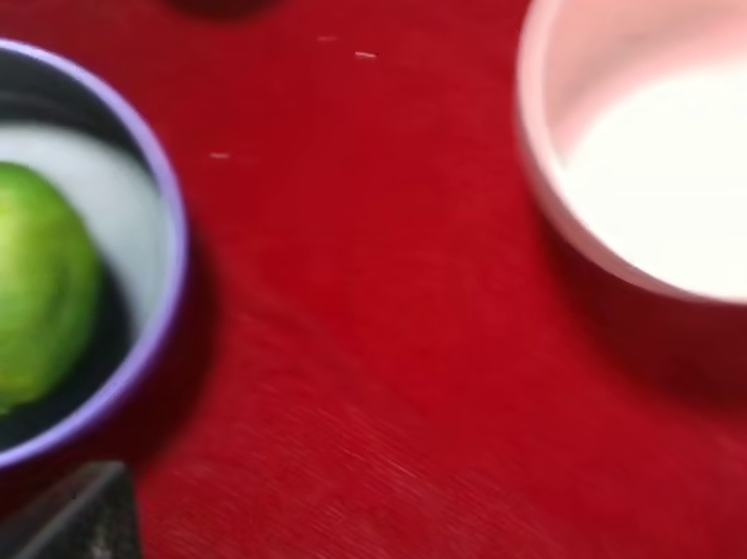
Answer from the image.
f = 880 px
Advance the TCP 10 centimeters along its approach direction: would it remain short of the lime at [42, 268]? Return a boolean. true
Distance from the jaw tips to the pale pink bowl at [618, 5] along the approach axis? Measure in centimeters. approx. 26 centimeters
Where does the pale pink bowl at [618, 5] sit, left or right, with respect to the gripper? right
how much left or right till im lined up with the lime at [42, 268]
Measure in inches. left by 5 inches
